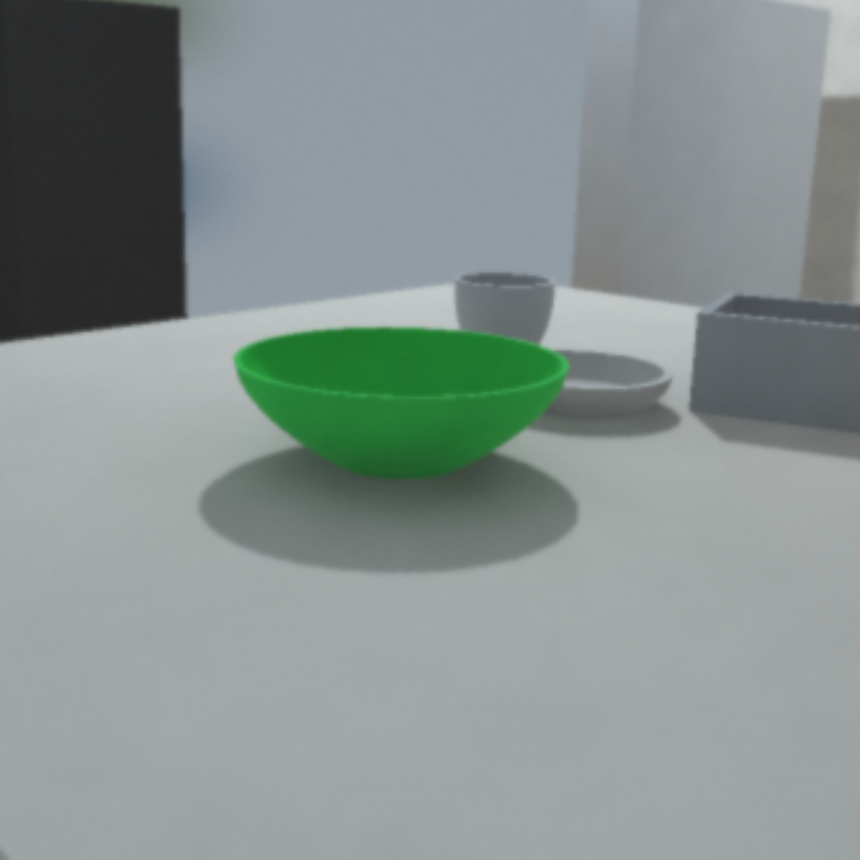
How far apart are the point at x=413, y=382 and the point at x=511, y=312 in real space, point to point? 122 mm
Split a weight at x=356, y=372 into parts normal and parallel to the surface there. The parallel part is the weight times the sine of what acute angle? 49°
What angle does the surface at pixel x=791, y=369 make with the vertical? 0°
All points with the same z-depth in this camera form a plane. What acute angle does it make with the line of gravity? 16°
